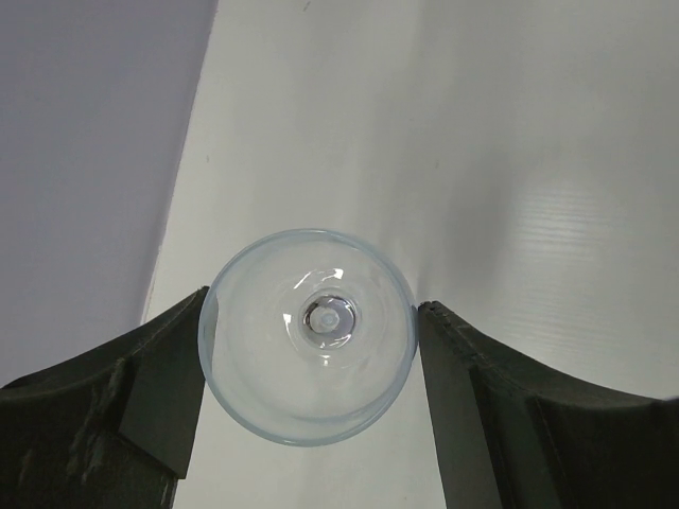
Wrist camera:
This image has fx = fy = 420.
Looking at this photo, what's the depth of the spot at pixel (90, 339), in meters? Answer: 0.533 m
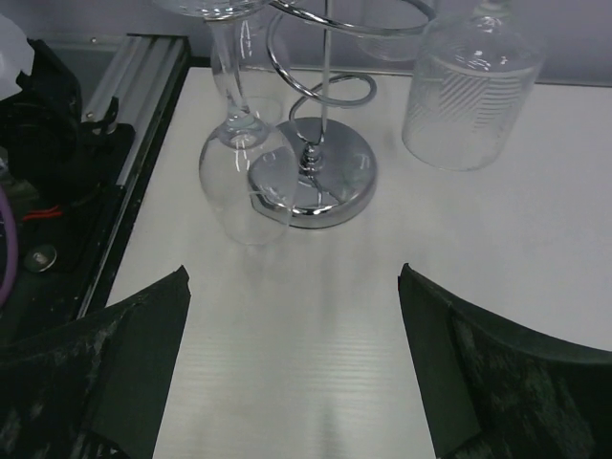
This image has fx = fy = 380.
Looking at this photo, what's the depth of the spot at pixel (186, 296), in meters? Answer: 0.149 m
